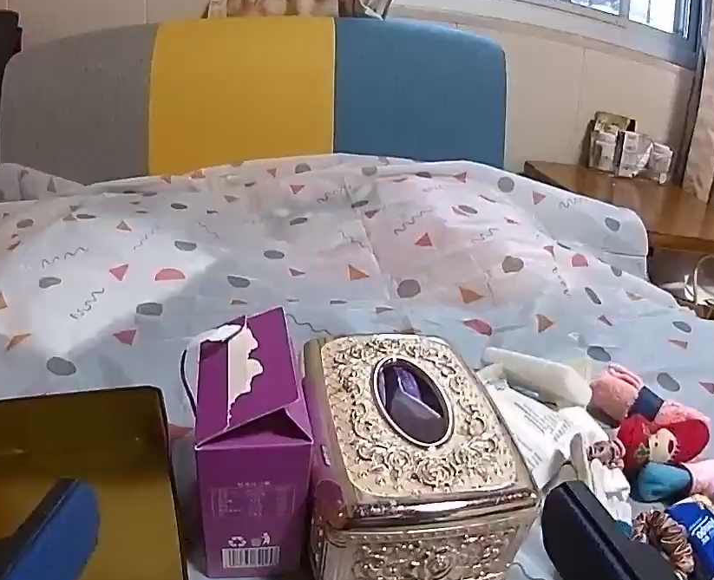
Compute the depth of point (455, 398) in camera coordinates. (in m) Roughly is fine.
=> 0.32 m
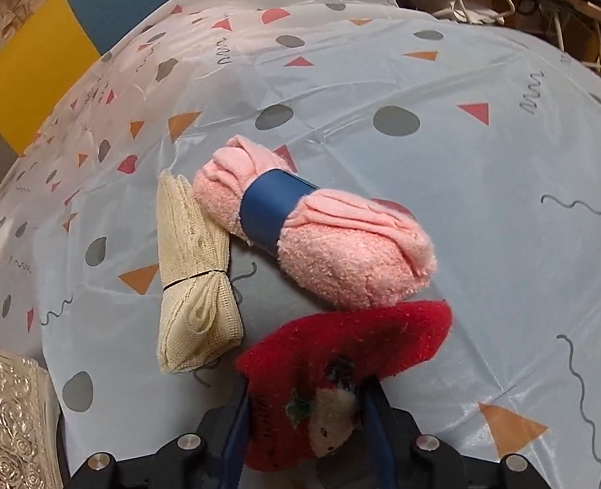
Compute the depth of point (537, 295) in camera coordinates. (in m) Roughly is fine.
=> 0.11 m
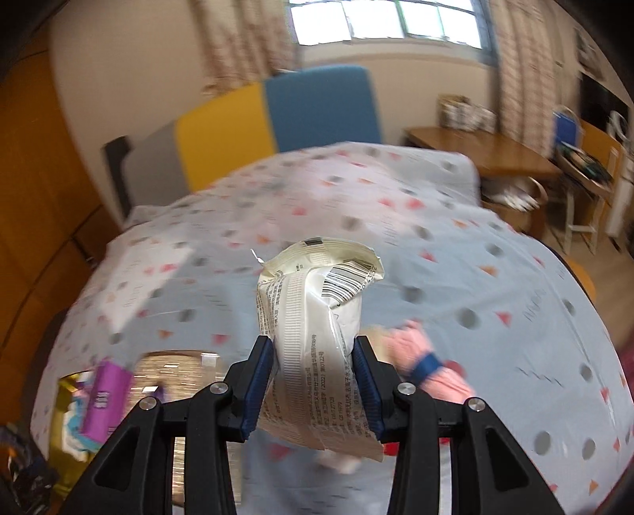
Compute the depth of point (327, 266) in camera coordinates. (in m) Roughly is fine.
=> 0.12 m
